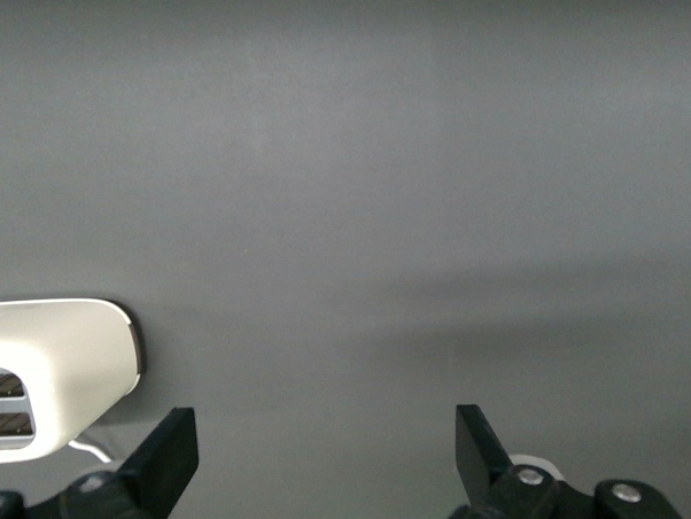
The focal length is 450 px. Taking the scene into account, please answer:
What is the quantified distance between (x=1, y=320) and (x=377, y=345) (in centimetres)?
43.4

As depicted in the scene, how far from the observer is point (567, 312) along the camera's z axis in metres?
0.549

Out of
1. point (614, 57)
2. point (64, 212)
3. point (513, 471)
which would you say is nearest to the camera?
point (513, 471)

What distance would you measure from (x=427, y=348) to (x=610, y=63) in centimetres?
39.4

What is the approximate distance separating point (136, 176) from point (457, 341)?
0.450 metres

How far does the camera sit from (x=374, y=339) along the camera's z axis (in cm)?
57.1

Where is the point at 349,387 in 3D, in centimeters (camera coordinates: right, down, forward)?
(0.6, 16.9, 58.5)

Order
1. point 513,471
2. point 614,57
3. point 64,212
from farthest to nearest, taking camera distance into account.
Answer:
point 64,212 → point 614,57 → point 513,471

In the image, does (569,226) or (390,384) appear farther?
(390,384)

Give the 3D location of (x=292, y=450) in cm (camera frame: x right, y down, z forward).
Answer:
(-7.3, 26.4, 60.9)

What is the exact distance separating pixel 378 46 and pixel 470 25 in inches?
4.11

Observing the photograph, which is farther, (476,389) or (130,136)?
(476,389)

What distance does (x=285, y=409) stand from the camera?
0.597m

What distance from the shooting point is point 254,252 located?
55.8 centimetres

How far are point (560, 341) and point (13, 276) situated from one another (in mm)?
711

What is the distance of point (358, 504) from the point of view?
0.618m

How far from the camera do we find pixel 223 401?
601 millimetres

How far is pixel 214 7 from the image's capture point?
0.507 meters

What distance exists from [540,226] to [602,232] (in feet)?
0.248

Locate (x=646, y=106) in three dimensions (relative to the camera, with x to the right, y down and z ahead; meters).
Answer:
(0.345, -0.175, 0.499)

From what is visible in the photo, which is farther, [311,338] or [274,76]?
[311,338]

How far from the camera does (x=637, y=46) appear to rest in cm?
48.8

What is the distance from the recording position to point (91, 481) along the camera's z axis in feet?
0.347
